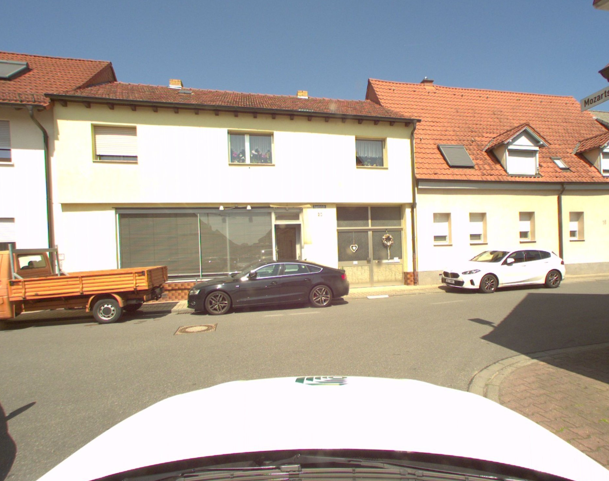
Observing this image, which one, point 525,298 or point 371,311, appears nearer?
point 371,311

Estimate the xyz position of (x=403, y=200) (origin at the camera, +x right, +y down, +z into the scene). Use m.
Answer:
(3.98, -1.54, 12.51)

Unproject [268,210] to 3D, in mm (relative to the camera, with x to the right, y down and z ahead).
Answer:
(-1274, -1073, 11797)

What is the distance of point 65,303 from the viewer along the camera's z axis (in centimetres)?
814

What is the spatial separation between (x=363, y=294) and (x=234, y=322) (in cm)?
561

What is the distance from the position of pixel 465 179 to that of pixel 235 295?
10.3m

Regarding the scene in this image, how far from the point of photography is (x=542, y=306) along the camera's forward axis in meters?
7.37

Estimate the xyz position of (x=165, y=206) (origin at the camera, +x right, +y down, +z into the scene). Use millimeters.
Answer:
(-4689, -1138, 11085)

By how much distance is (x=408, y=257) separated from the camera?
12.7 metres

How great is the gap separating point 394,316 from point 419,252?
6.23 m

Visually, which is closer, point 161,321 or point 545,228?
point 161,321

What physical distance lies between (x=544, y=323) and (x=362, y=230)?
7.39 m

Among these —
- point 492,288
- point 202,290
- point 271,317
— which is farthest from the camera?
point 492,288

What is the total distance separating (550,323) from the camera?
5.84 meters

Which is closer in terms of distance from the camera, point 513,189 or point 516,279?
point 516,279

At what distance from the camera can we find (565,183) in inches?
533

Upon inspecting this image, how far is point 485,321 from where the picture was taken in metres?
6.23

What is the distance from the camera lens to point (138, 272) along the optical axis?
8.06m

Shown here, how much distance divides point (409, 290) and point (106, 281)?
956 cm

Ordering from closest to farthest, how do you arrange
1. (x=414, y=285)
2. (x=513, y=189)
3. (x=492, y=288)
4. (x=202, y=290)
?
(x=202, y=290) → (x=492, y=288) → (x=414, y=285) → (x=513, y=189)

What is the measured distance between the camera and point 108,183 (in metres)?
10.7

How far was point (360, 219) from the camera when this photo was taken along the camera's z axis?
41.4 feet

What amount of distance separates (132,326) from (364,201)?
865cm
